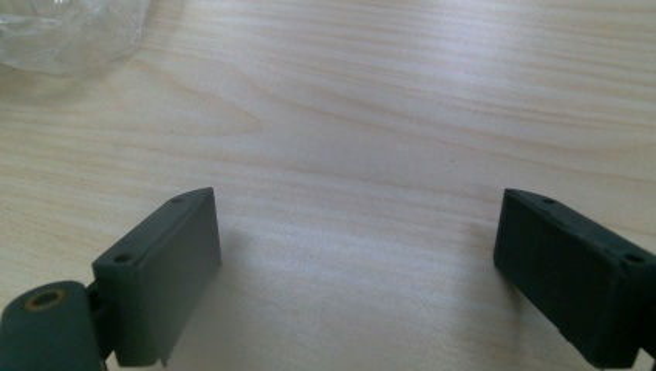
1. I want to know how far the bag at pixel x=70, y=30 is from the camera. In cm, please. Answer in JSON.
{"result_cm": 16.2}
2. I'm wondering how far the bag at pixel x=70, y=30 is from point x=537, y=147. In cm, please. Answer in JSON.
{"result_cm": 22.3}
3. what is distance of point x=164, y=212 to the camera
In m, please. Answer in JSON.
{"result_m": 0.080}
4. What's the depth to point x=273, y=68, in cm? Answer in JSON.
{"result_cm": 16.4}
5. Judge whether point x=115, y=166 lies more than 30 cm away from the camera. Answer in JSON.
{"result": false}
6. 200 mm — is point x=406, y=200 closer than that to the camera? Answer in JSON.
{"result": true}
